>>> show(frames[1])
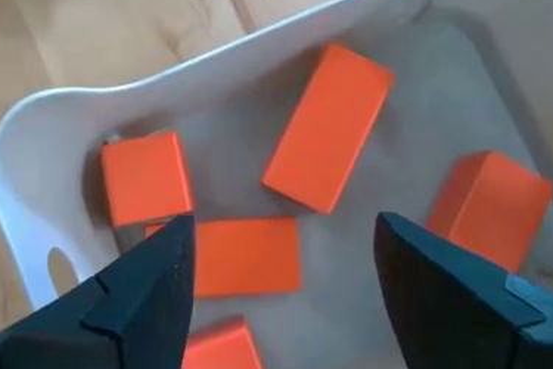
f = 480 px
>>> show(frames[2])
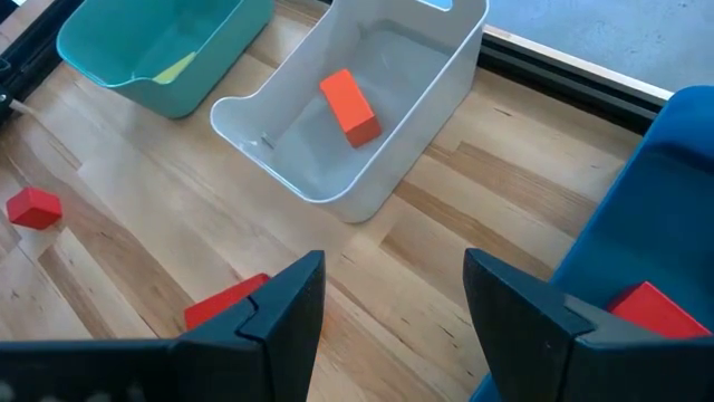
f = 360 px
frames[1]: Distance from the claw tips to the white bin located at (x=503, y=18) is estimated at 14.6 cm.
